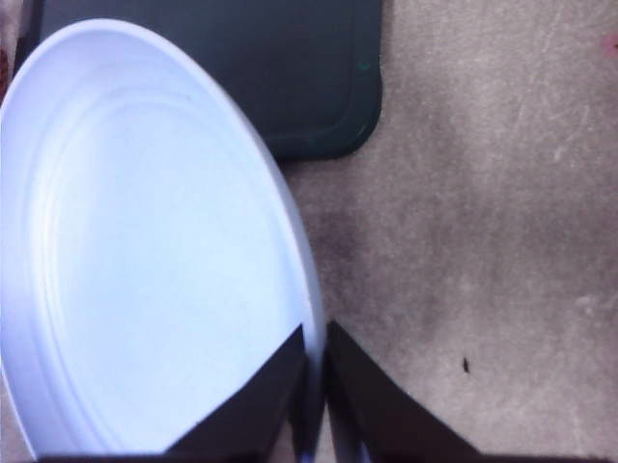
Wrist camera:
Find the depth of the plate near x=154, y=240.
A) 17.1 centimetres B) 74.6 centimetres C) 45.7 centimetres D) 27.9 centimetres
A
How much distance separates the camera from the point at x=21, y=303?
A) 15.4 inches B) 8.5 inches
B
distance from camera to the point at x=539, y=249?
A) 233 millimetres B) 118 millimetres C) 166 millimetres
C
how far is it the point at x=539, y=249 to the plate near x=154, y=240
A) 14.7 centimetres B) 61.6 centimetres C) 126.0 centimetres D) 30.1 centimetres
A
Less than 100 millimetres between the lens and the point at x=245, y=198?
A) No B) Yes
A
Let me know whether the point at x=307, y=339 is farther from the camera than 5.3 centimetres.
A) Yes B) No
A
